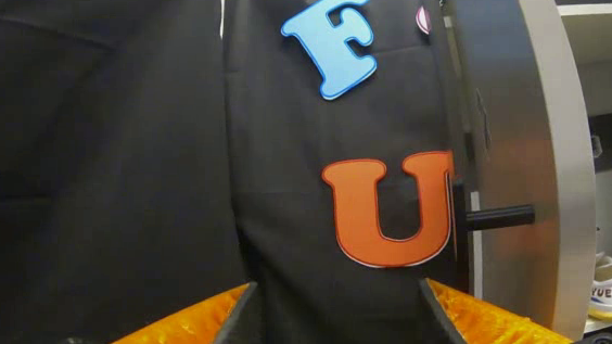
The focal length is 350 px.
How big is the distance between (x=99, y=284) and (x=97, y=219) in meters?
0.149

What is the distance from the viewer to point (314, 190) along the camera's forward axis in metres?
0.903

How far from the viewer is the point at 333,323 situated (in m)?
0.896

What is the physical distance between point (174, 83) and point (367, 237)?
0.654 m

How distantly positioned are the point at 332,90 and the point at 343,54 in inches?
4.65

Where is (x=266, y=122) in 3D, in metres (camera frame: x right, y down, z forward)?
(-0.109, -0.151, 0.928)

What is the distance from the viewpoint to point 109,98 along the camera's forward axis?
638 millimetres

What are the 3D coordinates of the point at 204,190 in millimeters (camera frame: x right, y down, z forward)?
(-257, 57, 852)

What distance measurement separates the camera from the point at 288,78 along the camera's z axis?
3.057 feet

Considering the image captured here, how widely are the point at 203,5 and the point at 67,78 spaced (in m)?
0.506

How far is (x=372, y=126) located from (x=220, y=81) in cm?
44.9

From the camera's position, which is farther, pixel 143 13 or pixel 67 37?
pixel 143 13

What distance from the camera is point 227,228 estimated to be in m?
0.905

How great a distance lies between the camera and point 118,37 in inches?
25.51

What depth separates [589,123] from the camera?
1.506ft

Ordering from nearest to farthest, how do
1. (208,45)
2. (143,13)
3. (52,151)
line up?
(52,151)
(143,13)
(208,45)

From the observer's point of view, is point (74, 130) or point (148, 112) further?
point (148, 112)

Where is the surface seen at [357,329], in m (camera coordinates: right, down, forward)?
(0.128, 0.506, 0.877)

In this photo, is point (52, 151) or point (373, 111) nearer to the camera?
point (52, 151)

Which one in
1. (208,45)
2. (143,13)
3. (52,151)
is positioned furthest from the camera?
(208,45)

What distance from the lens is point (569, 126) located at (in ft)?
0.286

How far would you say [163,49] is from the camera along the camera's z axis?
76.5 centimetres

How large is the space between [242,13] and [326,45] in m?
0.300
